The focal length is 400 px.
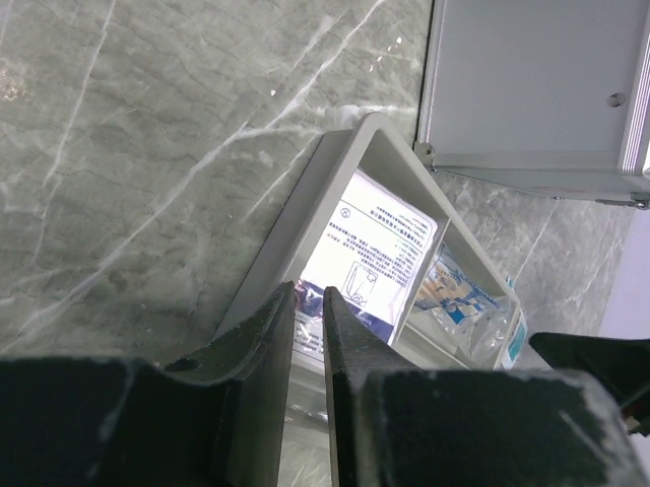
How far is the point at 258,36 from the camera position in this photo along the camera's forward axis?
0.545ft

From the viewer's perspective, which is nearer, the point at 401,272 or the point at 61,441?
the point at 61,441

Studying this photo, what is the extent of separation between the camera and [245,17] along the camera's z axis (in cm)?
16.1

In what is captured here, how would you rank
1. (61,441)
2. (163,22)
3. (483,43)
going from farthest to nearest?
(483,43) > (163,22) > (61,441)

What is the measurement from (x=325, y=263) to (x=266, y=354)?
9.5 cm

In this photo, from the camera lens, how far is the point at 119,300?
14.7 cm

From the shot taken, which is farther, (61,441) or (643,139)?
(643,139)

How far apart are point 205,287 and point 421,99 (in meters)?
0.174

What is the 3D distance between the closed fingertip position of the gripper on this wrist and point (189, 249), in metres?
0.053

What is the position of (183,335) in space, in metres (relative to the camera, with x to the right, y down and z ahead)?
(-0.059, 0.037, 0.166)

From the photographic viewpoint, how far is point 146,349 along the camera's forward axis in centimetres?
15.6

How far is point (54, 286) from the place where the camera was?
13.2 cm

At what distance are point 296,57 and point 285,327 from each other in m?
0.126

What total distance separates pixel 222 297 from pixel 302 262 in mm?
43

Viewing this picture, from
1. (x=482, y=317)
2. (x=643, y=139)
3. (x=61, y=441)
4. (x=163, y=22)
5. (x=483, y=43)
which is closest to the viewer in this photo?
(x=61, y=441)

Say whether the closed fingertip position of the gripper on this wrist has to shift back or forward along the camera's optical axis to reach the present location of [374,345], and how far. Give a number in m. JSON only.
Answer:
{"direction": "back", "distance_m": 0.061}

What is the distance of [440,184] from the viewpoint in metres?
0.277

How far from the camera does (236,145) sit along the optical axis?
168 millimetres

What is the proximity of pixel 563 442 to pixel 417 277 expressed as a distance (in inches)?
7.02

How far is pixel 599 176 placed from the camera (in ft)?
0.605

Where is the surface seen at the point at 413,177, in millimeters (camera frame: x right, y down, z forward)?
(44, -33, 192)

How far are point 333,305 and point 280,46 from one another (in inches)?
4.81

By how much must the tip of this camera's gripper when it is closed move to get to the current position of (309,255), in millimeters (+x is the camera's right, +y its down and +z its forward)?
(0, -14, 11)

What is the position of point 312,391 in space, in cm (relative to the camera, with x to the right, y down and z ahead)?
(-0.5, 6.6, 18.1)

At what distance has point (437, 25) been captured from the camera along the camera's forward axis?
0.236 metres

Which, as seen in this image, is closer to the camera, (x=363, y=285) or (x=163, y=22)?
(x=163, y=22)

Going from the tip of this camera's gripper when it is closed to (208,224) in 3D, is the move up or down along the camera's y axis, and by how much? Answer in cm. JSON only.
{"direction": "up", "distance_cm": 2.7}
